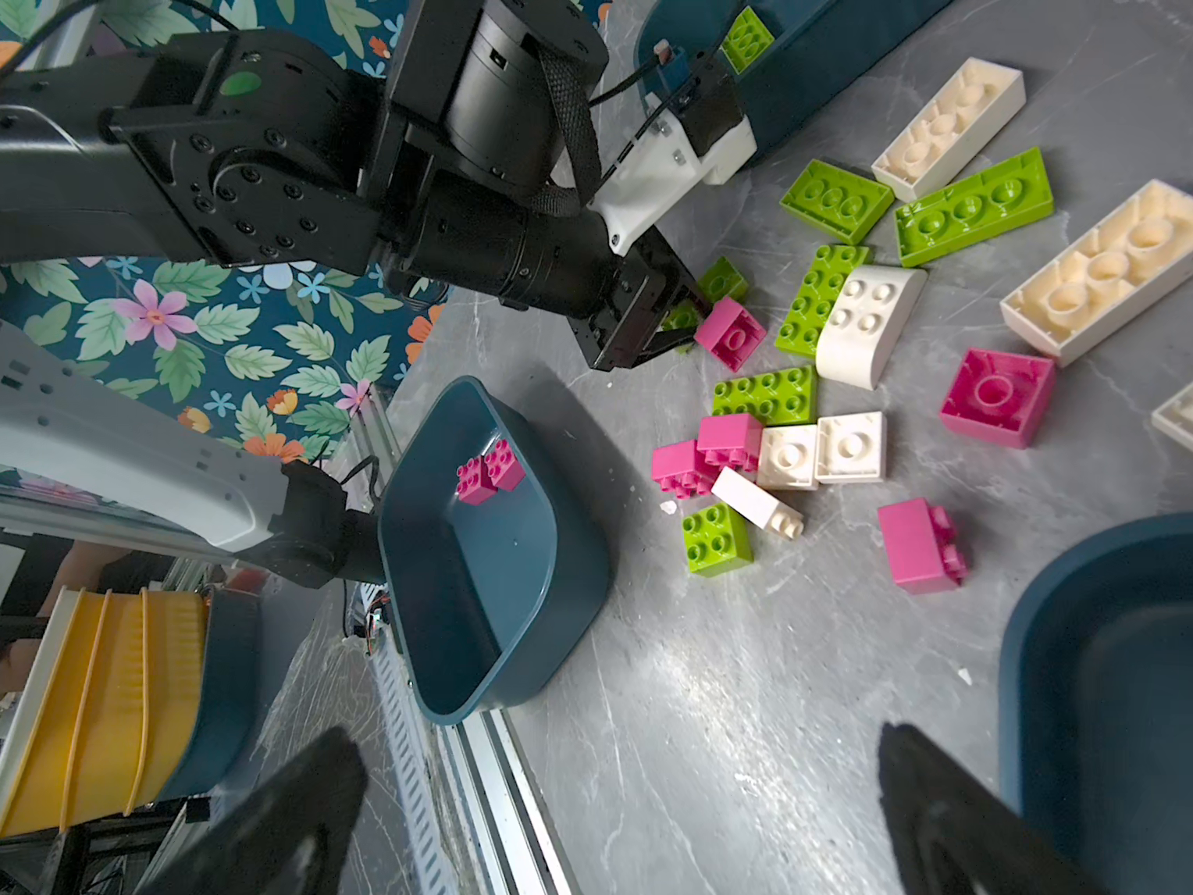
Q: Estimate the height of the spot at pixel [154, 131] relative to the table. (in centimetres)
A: Its height is 28.4 cm.
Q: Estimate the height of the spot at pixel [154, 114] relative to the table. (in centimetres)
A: Its height is 28.6 cm.
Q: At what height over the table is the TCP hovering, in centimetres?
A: I'd estimate 19.3 cm.
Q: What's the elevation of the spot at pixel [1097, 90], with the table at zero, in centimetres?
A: It's 0.0 cm up.
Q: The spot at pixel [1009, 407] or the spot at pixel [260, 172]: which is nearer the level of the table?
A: It's the spot at pixel [1009, 407].
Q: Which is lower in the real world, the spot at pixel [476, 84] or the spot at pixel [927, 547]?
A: The spot at pixel [927, 547] is lower.
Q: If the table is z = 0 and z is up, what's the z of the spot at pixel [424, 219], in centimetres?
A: Its height is 19.8 cm.
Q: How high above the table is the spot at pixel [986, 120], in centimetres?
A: Its height is 2.0 cm.
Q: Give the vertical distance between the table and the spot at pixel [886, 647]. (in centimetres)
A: Its height is 0.0 cm.
